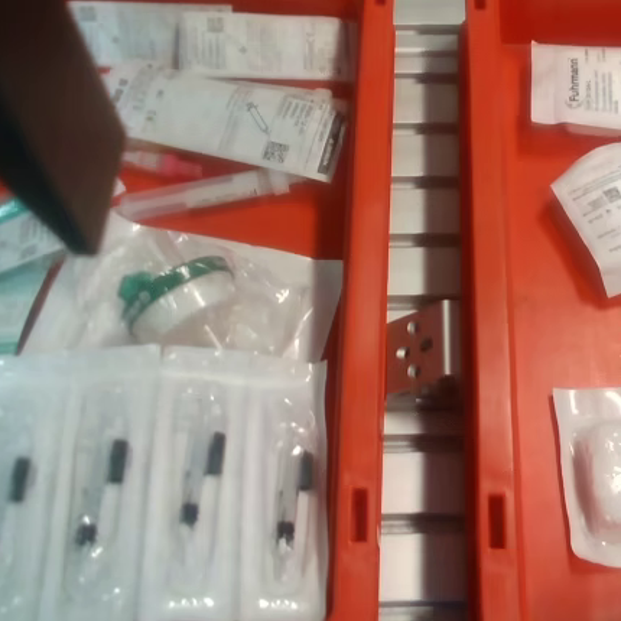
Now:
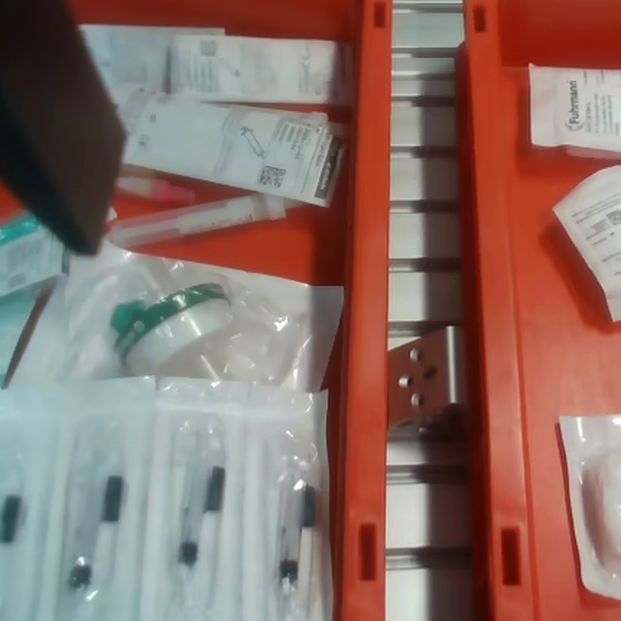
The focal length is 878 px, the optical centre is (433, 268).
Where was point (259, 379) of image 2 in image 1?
[260, 349]
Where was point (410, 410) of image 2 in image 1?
[407, 381]
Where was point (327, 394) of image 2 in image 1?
[326, 365]
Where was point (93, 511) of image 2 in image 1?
[98, 473]
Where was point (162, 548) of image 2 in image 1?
[164, 508]
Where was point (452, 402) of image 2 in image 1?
[447, 373]
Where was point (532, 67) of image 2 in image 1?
[534, 44]
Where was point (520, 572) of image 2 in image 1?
[506, 536]
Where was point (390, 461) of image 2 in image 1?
[388, 430]
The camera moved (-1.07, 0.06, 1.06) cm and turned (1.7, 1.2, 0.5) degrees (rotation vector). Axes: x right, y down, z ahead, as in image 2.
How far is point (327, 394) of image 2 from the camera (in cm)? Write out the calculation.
Match in image 1: (326, 365)
Lens distortion: small
With the camera's turn undone = (326, 365) rotated by (-1.7, -1.2, -0.5) degrees = (308, 393)
Shift in x = 308 − 327 = -19 px
Pixels from centre = 308 − 433 = -125 px
Depth = (focal length × move right − pixels from centre × move ahead) ÷ shift = (878 × (-1.07) − (-125) × 1.06) ÷ (-19) = (-939.46 − (-132.5)) ÷ (-19) = -806.96 ÷ (-19) = 42.5 cm
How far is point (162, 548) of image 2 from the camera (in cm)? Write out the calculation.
Match in image 1: (164, 508)
Lens distortion: small
With the camera's turn undone = (164, 508) rotated by (-1.7, -1.2, -0.5) degrees = (144, 540)
Shift in x = 144 − 162 = -18 px
Pixels from centre = 144 − 433 = -289 px
Depth = (focal length × move right − pixels from centre × move ahead) ÷ shift = (878 × (-1.07) − (-289) × 1.06) ÷ (-18) = (-939.46 − (-306.34)) ÷ (-18) = -633.12 ÷ (-18) = 35.2 cm
